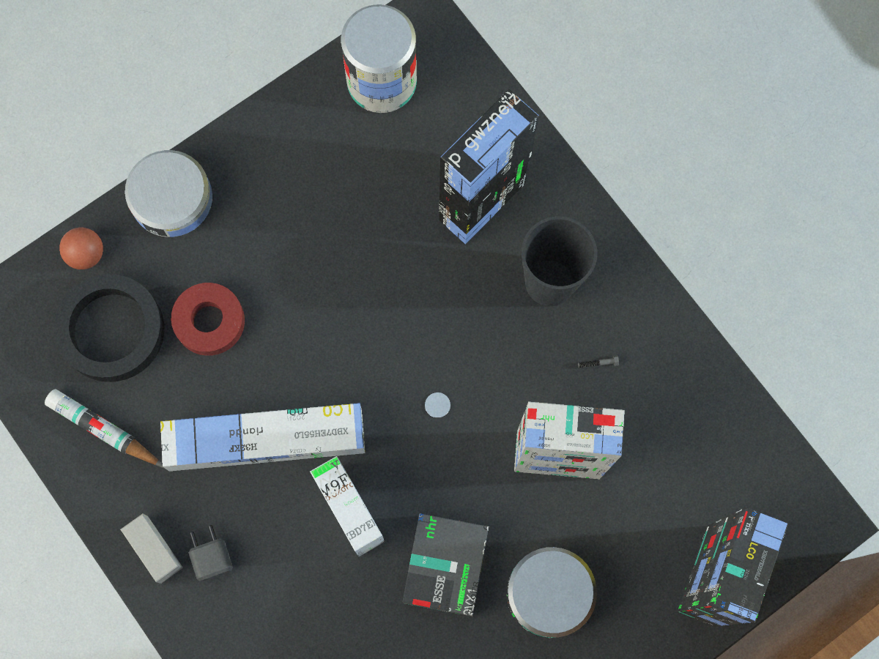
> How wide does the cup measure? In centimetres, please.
Roughly 8 cm
